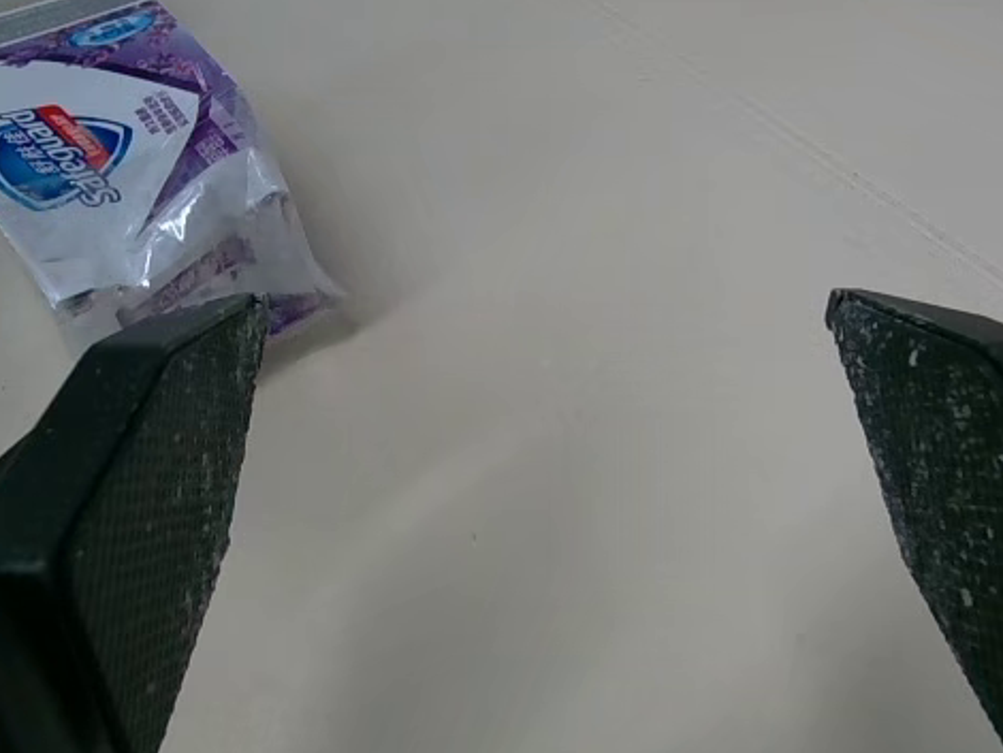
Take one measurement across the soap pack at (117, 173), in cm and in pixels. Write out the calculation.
Actual size ≈ 5.5 cm
Edge pixels: (2, 231), (248, 108)
Apparent size = √((248 - 2)² + (231 - 108)²) = 275 px
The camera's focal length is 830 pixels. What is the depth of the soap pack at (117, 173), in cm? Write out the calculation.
Distance from the camera = focal length · actual size / apparent size = 830 · 5.5 / 275 = 16.6 cm
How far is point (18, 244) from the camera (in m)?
0.16
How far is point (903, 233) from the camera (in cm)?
19.4
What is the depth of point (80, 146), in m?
0.18
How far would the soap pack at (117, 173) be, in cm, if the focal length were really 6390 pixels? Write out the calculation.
Distance from the camera = focal length · actual size / apparent size = 6390 · 5.5 / 275 = 127.8 cm
